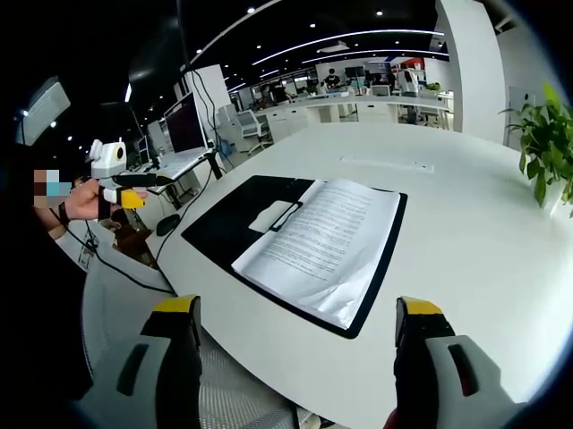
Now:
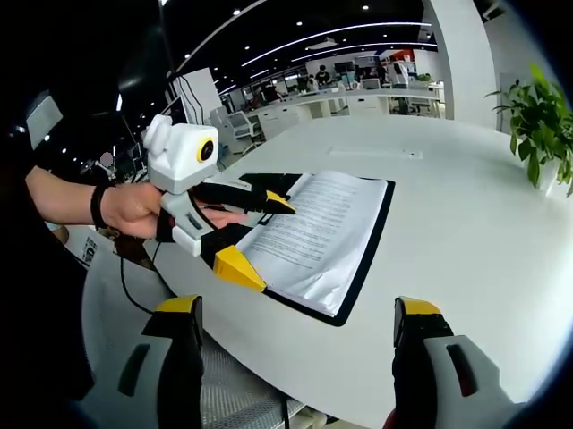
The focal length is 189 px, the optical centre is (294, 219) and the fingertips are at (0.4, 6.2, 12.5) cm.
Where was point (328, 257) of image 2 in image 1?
[342, 269]
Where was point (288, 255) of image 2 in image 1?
[302, 265]
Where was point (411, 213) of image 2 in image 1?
[423, 227]
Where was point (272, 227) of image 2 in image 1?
[285, 235]
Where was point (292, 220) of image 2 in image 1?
[305, 228]
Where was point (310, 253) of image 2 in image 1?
[324, 264]
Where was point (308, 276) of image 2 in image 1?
[322, 288]
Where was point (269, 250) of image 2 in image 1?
[281, 259]
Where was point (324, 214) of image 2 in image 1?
[338, 225]
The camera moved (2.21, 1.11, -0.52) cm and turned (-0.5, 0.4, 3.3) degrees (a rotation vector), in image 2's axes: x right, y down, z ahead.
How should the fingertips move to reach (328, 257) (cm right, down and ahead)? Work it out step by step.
Same point in image 1: (342, 269)
Lens distortion: too large to triangulate
Depth ≈ 25.9 cm
Right of the camera ≈ 4.7 cm
Down from the camera ≈ 5.4 cm
Offset = (right, down, depth) - fingertips = (4.7, 5.4, 25.9) - (0.4, 6.2, 12.5) = (4.3, -0.8, 13.4) cm
Between the fingers? no
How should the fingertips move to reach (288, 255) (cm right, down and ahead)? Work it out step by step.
Same point in image 1: (302, 265)
Lens distortion: small
Corrected for the turn = (302, 265) rotated by (0.5, -0.4, -3.3) degrees = (303, 263)
Shift in x = 303 - 288 = 15 px
Pixels from centre = 303 - 294 = 9 px
Depth = (focal length × move right - pixels from centre × move ahead) / shift = (189 × 2.21 - 9 × (-0.52)) / 15 = (417.69 - (-4.68)) / 15 = 422.37 / 15 = 28.2 cm
Right of the camera = (x - centre x) × depth / focal length = (288 - 294) × 28.2 / 189 = -0.9 cm
Down from the camera = (y - centre y) × depth / focal length = (255 - 219) × 28.2 / 189 = 5.4 cm
Offset = (right, down, depth) - fingertips = (-0.9, 5.4, 28.2) - (0.4, 6.2, 12.5) = (-1.3, -0.8, 15.7) cm
Between the fingers? no
